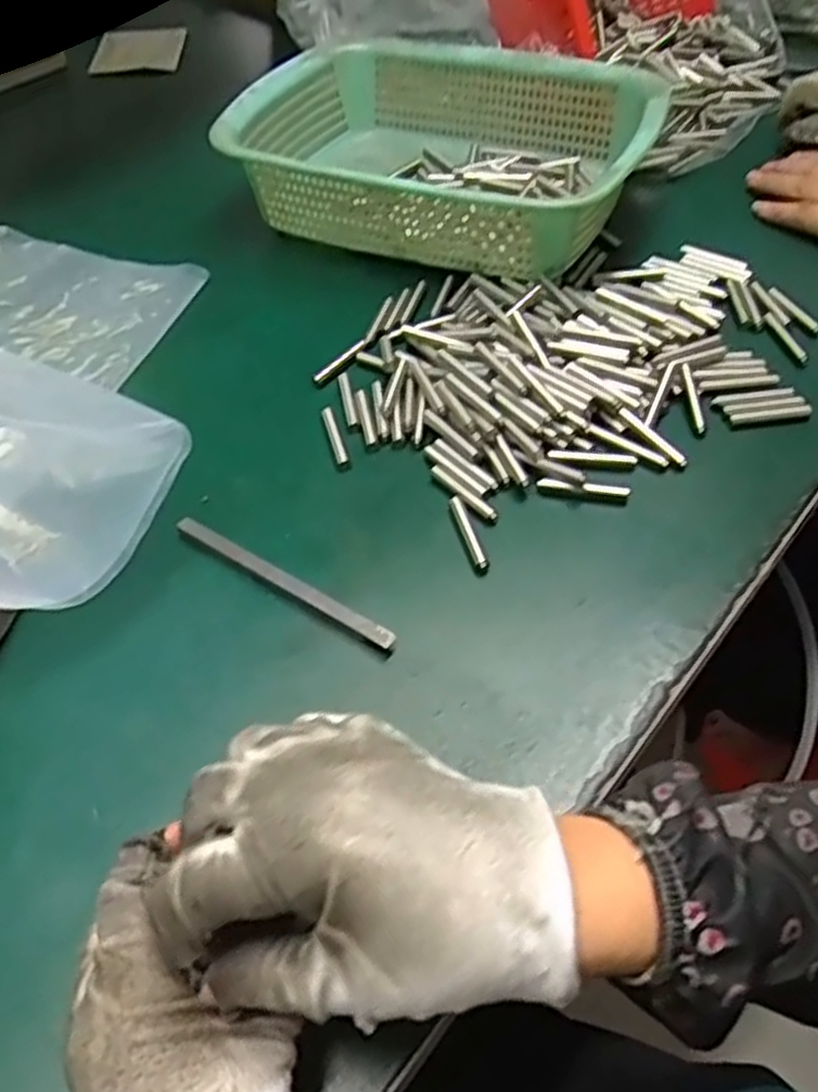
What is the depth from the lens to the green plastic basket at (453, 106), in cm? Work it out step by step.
Edges: (212, 123), (626, 179)
Actual size parallel to the image plane ≈ 30.9 cm
Size in the image = √((626 − 212)² + (179 − 123)²) = 418 px
Focal length ≈ 840 px
Distance = focal length × actual size / size in the image = 840 × 30.9 / 418 = 62.1 cm
